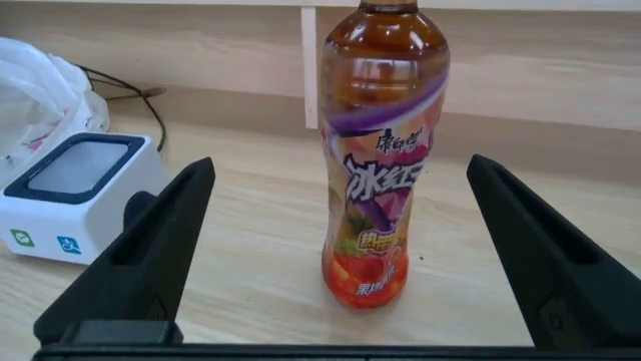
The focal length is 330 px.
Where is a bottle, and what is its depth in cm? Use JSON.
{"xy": [379, 150], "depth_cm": 14.7}
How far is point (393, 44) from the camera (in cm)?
12.7
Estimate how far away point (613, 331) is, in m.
0.061
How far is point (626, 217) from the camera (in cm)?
28.4
